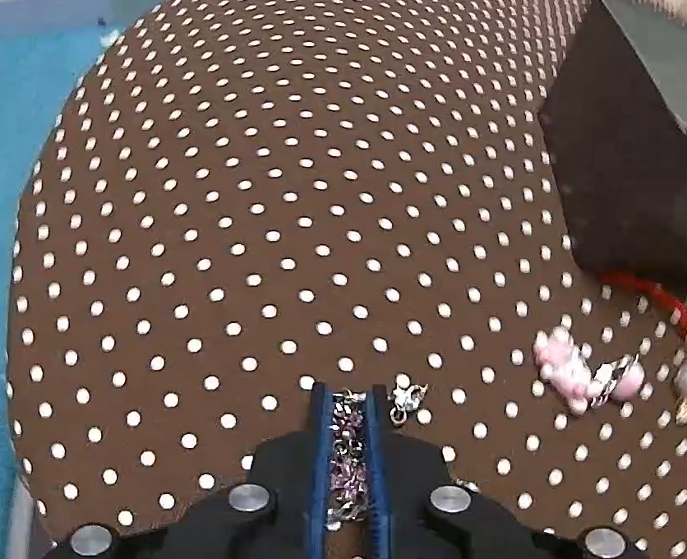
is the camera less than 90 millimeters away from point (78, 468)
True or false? False.
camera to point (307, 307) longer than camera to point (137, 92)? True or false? False.
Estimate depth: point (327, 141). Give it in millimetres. 181 millimeters.
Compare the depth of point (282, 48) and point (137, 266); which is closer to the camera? Point (137, 266).
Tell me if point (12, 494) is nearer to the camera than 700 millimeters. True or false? True.
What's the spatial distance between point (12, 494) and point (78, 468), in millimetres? 360 millimeters.
